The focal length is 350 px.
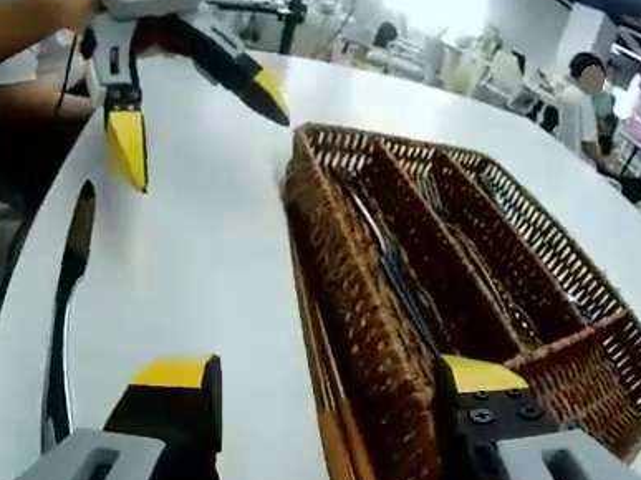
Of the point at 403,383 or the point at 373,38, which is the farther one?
the point at 373,38

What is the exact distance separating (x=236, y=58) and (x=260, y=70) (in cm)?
2.1

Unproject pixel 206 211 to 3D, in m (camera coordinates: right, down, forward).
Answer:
(-0.089, -0.022, 0.265)

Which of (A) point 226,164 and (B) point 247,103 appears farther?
(A) point 226,164

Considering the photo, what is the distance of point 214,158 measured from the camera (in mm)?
325

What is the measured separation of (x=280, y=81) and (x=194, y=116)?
23.3 cm

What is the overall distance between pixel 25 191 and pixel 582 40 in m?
6.153

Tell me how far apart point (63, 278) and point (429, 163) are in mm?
363

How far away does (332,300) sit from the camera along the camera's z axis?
21.0cm

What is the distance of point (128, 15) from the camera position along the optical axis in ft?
0.586

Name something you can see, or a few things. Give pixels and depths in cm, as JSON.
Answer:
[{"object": "dark-handled knife", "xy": [65, 321], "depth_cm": 15.9}, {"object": "white table", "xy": [204, 255], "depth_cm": 23.1}]

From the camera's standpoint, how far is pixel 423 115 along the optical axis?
628 mm

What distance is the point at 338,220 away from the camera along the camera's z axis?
0.691ft

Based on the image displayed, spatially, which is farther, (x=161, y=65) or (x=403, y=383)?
(x=161, y=65)

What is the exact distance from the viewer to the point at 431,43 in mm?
3369

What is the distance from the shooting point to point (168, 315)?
188 mm

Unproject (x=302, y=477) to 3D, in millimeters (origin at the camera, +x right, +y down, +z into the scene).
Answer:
(-9, 114, 139)

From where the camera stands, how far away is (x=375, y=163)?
0.335 m
